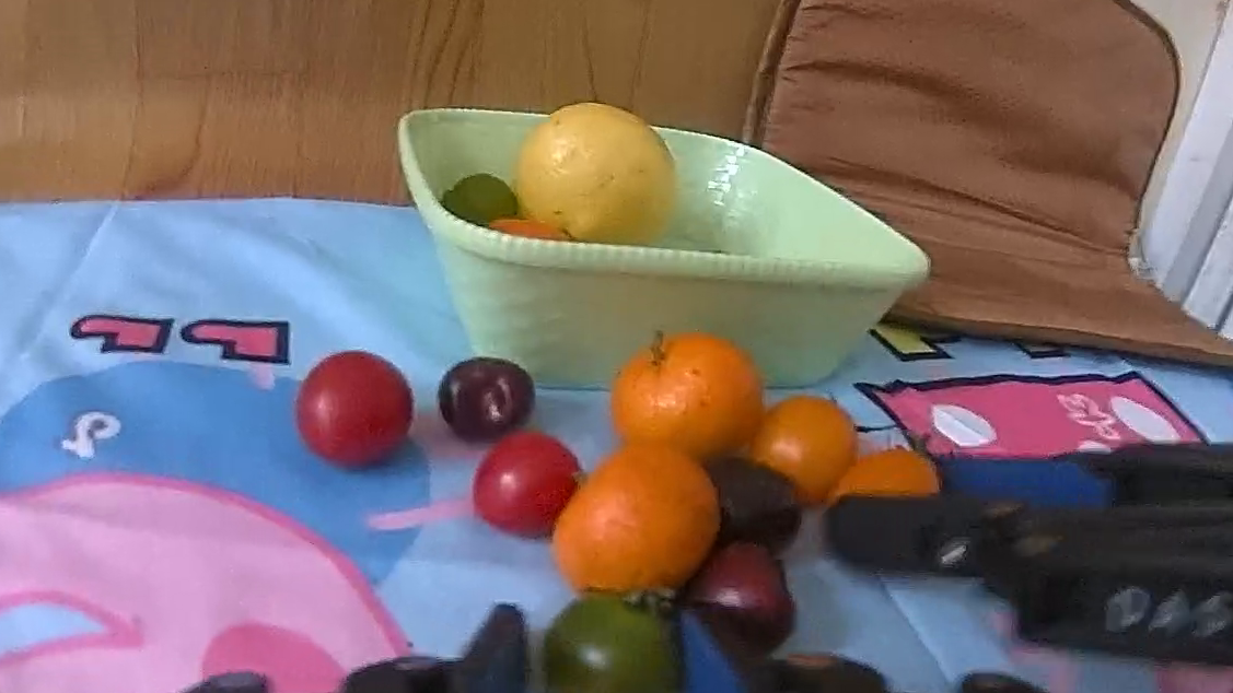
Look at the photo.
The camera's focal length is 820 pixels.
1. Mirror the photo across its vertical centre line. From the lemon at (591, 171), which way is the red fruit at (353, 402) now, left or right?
right
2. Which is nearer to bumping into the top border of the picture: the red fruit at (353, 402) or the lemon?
the lemon
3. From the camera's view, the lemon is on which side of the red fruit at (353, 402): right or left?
right
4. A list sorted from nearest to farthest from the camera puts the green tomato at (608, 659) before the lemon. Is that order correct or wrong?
correct
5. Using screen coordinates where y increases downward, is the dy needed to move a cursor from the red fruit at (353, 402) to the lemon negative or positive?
negative
